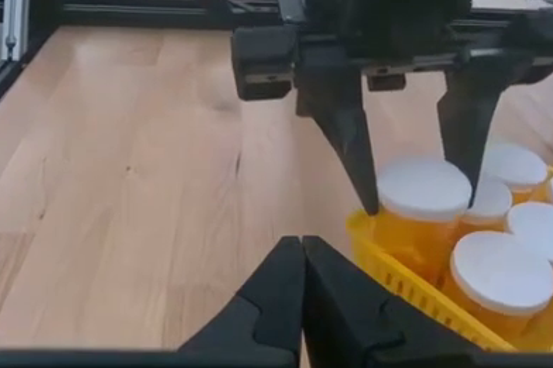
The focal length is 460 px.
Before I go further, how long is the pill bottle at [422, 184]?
~0.059 m
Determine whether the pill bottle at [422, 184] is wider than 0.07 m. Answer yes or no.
No
